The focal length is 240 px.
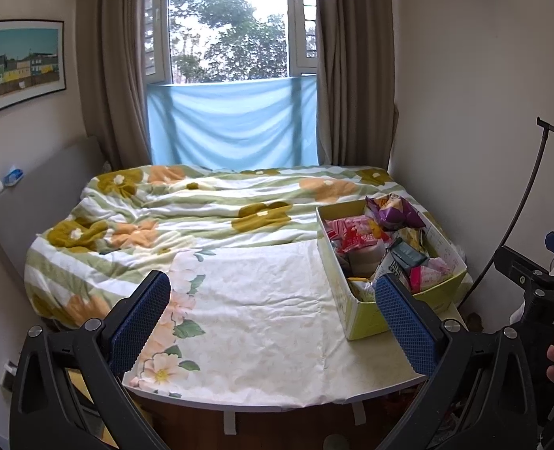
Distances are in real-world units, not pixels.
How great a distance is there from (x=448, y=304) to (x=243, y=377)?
1.443 ft

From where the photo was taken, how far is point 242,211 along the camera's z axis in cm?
116.3

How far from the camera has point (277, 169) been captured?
61.70 inches

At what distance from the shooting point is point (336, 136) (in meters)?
1.588

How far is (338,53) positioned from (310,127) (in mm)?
589

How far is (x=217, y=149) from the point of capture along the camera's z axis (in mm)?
1665

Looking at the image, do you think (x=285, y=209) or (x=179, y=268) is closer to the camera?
(x=179, y=268)

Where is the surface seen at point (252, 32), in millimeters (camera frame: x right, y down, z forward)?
(-166, -1325, 1288)

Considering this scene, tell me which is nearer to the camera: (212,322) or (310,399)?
(310,399)

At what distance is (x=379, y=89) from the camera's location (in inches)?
53.96

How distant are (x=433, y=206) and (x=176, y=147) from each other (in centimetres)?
178.9

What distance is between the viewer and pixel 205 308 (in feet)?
1.656

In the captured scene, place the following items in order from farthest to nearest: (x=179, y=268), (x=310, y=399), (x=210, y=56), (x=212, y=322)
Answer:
1. (x=210, y=56)
2. (x=179, y=268)
3. (x=212, y=322)
4. (x=310, y=399)

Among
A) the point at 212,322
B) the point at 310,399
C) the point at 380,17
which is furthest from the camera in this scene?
the point at 380,17

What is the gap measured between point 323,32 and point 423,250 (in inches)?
53.32

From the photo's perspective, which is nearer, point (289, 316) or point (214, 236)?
point (289, 316)

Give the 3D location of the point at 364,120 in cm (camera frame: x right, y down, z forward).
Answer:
(62.5, -72.9, 152.8)

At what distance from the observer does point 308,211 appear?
1.153 meters

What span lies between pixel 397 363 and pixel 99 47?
2.184 meters

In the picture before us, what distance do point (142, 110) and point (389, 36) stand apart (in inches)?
68.77

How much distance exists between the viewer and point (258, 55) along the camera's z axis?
1.389 m

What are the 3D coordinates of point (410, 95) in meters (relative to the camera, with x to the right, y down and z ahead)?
(0.843, -0.784, 1.180)

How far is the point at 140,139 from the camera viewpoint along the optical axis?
4.604ft
